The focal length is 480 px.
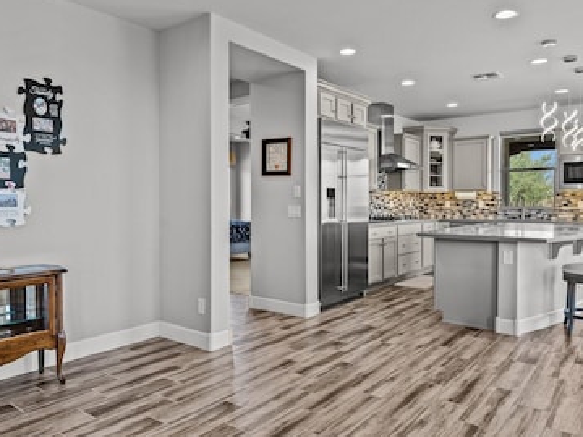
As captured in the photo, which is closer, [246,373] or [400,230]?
[246,373]

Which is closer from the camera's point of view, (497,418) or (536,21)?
(497,418)

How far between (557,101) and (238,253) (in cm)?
633

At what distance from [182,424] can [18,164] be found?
214 cm

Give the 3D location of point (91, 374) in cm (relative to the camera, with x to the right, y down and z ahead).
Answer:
(-141, 110, 343)

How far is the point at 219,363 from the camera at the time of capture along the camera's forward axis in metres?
3.64

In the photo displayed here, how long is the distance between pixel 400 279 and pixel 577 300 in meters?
2.33

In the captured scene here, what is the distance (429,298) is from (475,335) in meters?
1.56

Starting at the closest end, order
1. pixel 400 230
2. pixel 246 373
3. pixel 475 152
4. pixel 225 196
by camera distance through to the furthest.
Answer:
pixel 246 373 → pixel 225 196 → pixel 400 230 → pixel 475 152

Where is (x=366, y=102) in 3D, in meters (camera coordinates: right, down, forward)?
(0.96, -1.47, 6.00)

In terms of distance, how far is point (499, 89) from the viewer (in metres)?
6.54

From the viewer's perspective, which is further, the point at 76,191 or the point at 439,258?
the point at 439,258

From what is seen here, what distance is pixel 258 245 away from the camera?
530 centimetres

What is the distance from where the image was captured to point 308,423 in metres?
2.67

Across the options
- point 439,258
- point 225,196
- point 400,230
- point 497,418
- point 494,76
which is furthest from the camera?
point 400,230

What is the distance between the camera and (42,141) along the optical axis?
11.6ft

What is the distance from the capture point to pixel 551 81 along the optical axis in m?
6.07

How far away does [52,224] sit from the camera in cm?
361

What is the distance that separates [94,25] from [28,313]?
226 cm

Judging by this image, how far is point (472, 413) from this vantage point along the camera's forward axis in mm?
2770

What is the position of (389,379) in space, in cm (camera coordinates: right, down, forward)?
(68, 111, 330)

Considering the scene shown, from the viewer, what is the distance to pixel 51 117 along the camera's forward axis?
3571mm

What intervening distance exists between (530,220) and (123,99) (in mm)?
6427
